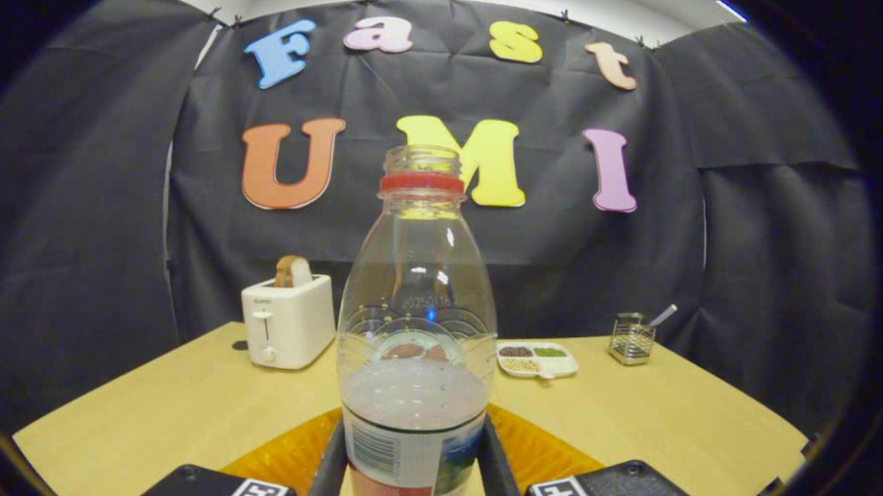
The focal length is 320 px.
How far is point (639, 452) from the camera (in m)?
0.285
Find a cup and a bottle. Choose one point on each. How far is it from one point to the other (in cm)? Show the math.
Cup: at (632, 340), depth ≈ 52.9 cm
Bottle: at (415, 350), depth ≈ 9.8 cm
Offset in the image plane ≈ 46.3 cm
Depth offset = 52.9 − 9.8 = 43.1 cm
Distance = √(offset in the image plane² + depth offset²) = √(46.3² + 43.1²) = 63.3 cm
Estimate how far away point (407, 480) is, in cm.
9.9
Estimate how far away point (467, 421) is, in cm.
10.1
